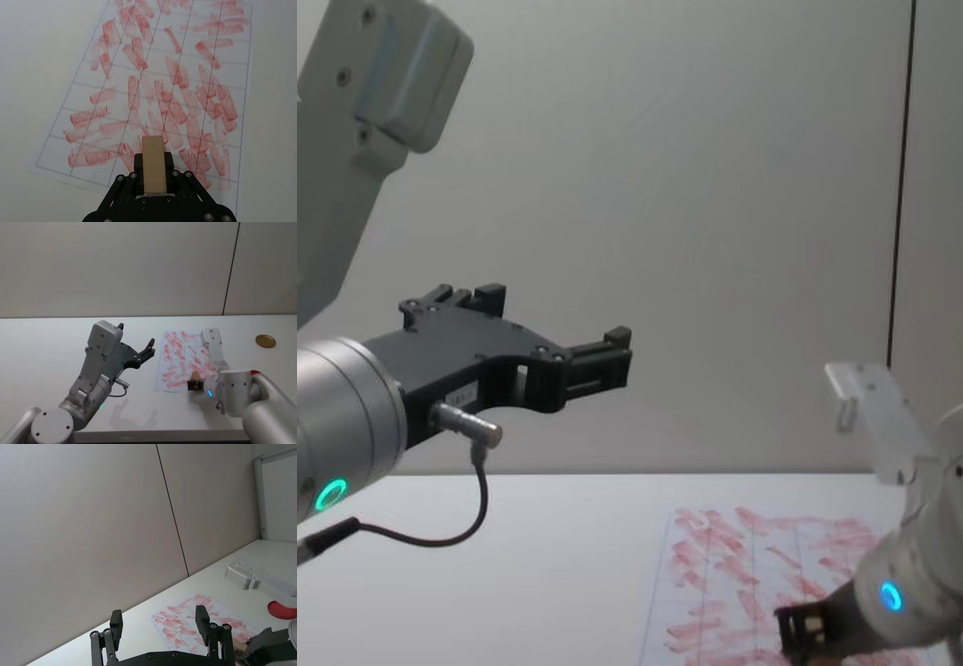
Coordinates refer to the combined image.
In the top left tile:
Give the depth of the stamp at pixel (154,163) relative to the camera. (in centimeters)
15.2 centimeters
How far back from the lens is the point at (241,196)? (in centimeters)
16.7 centimeters
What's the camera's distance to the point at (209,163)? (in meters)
0.178 meters
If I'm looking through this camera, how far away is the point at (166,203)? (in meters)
0.109 meters
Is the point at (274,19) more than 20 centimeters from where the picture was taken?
yes
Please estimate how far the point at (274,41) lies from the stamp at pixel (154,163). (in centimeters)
20.9 centimeters
